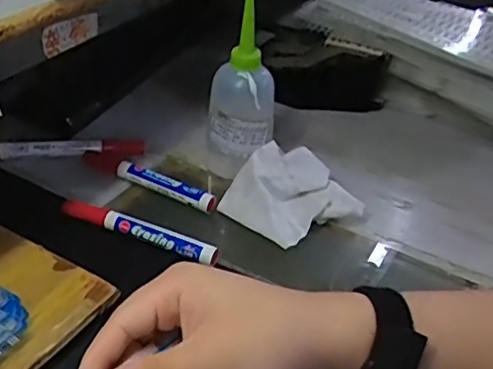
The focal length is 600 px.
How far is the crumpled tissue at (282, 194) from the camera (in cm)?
53.1
